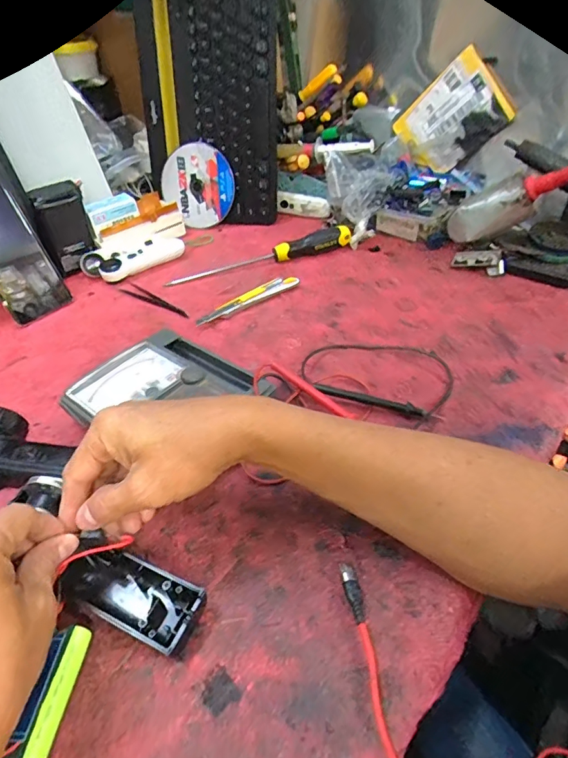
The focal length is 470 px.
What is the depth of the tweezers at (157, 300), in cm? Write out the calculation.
Opposite edges: (121, 288), (187, 318)
Physical size across the view ≈ 8.9 cm
Size in pixels = √((187 − 121)² + (318 − 288)²) = 72 px
Depth = focal length × physical size / size in pixels = 470 × 8.9 / 72 = 58.1 cm
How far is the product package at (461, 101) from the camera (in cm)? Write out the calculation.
Opposite edges: (410, 156), (497, 78)
Physical size across the view ≈ 16.4 cm
Size in pixels = √((497 − 410)² + (156 − 78)²) = 117 px
Depth = focal length × physical size / size in pixels = 470 × 16.4 / 117 = 65.9 cm
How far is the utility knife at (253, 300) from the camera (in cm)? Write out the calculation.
Opposite edges: (196, 323), (298, 278)
Physical size across the view ≈ 13.1 cm
Size in pixels = √((298 − 196)² + (323 − 278)²) = 111 px
Depth = focal length × physical size / size in pixels = 470 × 13.1 / 111 = 55.5 cm
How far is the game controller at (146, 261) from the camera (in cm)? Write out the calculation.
Opposite edges: (99, 274), (182, 241)
Physical size across the view ≈ 12.1 cm
Size in pixels = √((182 − 99)² + (274 − 241)²) = 89 px
Depth = focal length × physical size / size in pixels = 470 × 12.1 / 89 = 63.9 cm
